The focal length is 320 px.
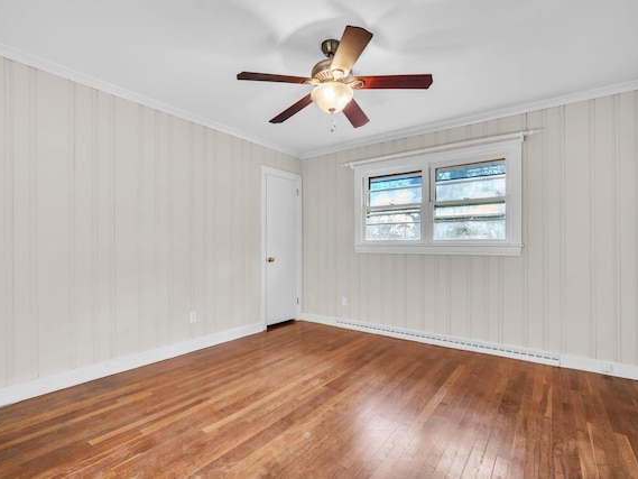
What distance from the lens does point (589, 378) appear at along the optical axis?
2.77 metres

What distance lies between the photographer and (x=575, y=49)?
2.32 metres

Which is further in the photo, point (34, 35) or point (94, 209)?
point (94, 209)

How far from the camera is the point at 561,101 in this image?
3064mm

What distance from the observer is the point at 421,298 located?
386cm

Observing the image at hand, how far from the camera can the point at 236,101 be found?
10.4ft

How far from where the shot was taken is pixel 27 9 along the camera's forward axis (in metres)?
1.91

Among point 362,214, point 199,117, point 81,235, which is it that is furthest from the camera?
point 362,214

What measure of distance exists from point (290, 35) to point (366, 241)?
8.92 ft

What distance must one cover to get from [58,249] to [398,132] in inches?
145

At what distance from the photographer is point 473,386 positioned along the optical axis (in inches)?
104

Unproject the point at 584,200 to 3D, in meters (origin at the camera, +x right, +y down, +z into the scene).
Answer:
(2.45, -0.36, 2.98)

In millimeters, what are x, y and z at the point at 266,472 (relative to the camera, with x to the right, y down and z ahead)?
(-269, 1186, 1630)

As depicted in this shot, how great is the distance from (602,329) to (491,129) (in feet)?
7.12

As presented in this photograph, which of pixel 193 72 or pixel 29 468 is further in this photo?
pixel 193 72

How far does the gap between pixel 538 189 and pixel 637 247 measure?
90cm

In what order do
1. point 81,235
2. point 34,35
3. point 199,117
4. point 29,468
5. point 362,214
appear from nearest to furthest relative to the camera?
point 29,468 < point 34,35 < point 81,235 < point 199,117 < point 362,214

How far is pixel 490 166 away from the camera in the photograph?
3.49 meters

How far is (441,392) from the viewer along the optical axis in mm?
2543

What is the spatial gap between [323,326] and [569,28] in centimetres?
388

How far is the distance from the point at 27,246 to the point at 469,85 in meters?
3.82

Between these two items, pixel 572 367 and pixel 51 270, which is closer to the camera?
pixel 51 270

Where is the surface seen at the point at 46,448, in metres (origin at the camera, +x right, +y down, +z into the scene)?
(-1.55, 1.19, 1.82)
